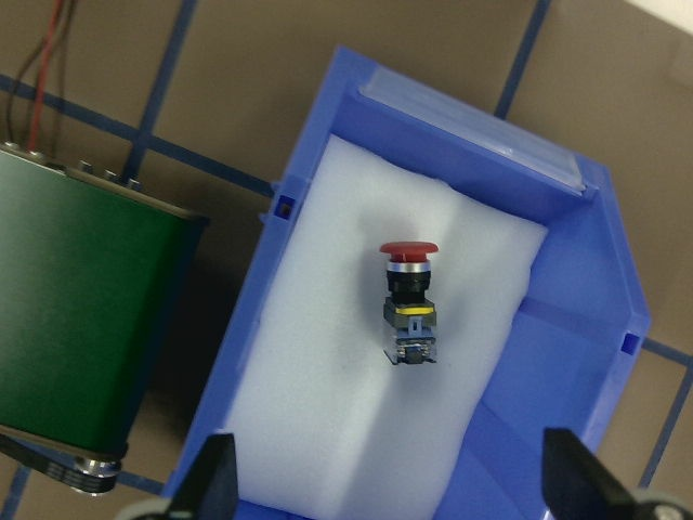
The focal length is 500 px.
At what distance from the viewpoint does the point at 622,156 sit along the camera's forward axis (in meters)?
0.399

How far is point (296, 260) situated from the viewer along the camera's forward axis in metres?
0.349

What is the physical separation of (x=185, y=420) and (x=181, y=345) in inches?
2.30

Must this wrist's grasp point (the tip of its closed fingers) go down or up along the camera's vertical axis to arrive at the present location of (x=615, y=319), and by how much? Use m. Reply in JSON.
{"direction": "up", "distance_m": 0.025}

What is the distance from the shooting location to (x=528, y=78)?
38.5cm

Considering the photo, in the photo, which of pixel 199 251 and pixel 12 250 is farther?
pixel 199 251

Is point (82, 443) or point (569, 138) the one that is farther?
point (569, 138)

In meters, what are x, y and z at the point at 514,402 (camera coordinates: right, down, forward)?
(0.111, 0.096, 0.338)

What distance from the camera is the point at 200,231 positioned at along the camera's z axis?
0.308 meters

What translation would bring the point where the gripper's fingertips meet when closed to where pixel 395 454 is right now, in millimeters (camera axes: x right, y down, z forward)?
(23, 85, 211)

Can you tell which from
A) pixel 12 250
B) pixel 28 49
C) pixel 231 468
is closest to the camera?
pixel 231 468

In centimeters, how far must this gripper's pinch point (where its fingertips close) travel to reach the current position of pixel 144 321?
19.4

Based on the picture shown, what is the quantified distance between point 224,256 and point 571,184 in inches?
9.59

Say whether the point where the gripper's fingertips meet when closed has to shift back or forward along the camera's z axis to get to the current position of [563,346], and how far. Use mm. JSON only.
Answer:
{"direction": "forward", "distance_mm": 152}

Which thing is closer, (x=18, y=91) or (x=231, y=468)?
(x=231, y=468)

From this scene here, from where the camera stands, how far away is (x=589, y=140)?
0.395m

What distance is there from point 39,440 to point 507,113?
385mm

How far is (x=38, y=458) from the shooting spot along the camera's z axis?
0.993ft

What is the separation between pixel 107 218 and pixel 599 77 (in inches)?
14.49

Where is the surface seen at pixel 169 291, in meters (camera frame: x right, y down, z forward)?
(-0.108, 0.019, 0.302)

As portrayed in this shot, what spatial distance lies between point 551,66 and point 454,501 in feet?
1.091

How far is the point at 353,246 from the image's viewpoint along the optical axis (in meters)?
0.354

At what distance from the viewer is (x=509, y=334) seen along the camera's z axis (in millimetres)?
372

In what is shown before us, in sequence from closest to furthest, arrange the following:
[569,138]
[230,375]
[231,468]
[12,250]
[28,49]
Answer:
[231,468] → [230,375] → [12,250] → [28,49] → [569,138]

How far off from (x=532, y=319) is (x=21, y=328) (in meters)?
0.325

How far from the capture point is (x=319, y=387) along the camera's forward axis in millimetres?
359

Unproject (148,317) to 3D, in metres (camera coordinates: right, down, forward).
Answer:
(-0.119, 0.034, 0.300)
